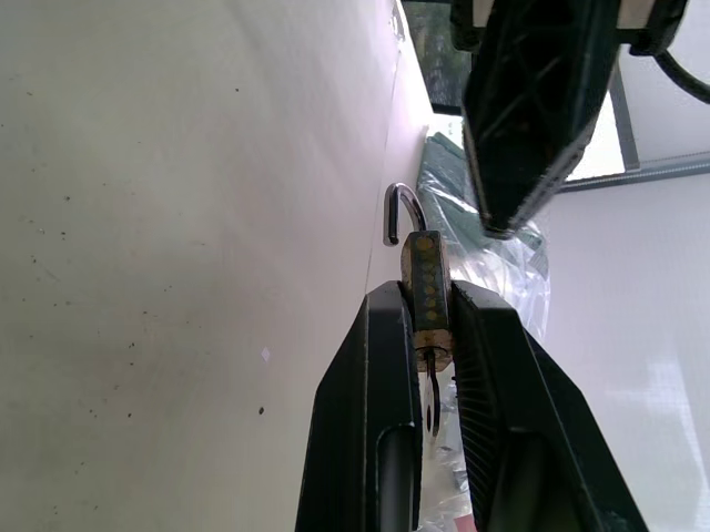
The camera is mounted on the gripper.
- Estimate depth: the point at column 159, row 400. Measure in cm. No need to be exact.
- about 14 centimetres
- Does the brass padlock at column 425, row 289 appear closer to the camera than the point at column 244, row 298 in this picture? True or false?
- true
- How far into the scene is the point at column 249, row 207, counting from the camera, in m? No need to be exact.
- about 0.20 metres
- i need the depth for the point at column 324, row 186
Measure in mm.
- about 282 millimetres
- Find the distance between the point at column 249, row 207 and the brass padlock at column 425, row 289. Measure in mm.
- about 130 millimetres
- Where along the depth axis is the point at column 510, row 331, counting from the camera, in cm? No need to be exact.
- about 7 centimetres
